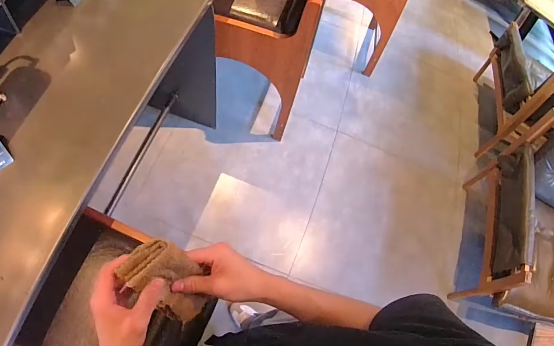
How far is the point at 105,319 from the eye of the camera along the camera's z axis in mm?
360

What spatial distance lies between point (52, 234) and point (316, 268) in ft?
3.853

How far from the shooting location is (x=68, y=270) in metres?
0.780

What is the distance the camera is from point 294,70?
1.302 m

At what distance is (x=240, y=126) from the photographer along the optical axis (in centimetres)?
182.6

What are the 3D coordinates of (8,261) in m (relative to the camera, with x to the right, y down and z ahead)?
(-0.571, 0.211, 0.609)

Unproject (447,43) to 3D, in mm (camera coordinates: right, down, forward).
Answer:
(1380, -935, 2435)

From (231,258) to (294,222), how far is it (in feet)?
4.039

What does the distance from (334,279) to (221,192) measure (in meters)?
0.669

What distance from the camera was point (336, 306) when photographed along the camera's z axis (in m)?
0.456

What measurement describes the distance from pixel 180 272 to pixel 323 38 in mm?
1994

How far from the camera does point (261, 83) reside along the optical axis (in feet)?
6.111

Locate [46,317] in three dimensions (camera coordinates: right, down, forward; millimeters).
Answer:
(-551, 383, 716)

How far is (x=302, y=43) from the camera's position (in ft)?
3.821

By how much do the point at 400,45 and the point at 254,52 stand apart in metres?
1.552

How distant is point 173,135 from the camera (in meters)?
1.721

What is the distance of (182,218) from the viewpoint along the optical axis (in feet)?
5.188

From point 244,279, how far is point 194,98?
4.247ft
